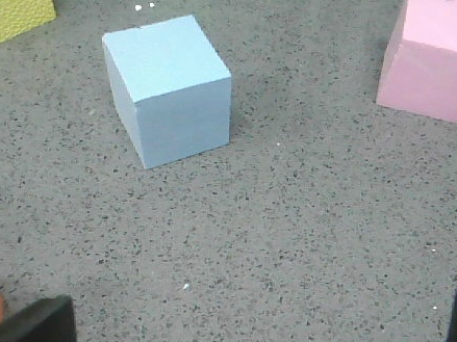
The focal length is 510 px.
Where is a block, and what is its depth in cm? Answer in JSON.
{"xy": [171, 82], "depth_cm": 28.9}
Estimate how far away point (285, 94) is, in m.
0.378
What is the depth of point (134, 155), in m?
0.334
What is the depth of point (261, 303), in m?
0.284
